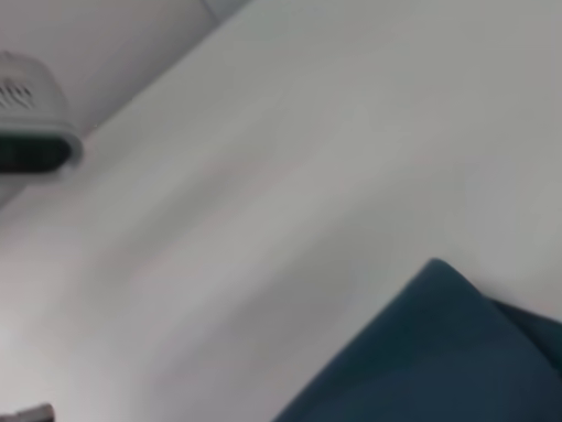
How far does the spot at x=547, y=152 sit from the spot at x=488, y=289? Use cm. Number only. 8.3
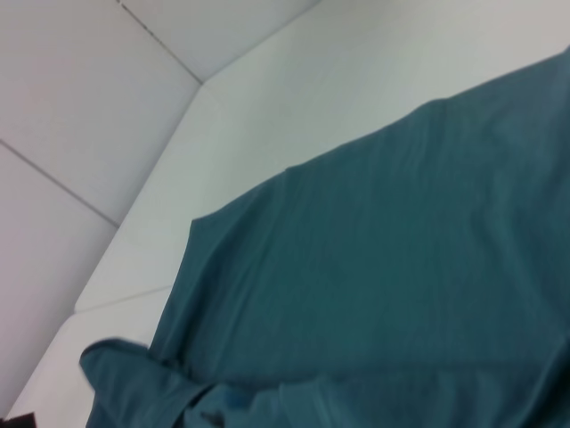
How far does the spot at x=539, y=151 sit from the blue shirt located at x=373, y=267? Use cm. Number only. 14.7
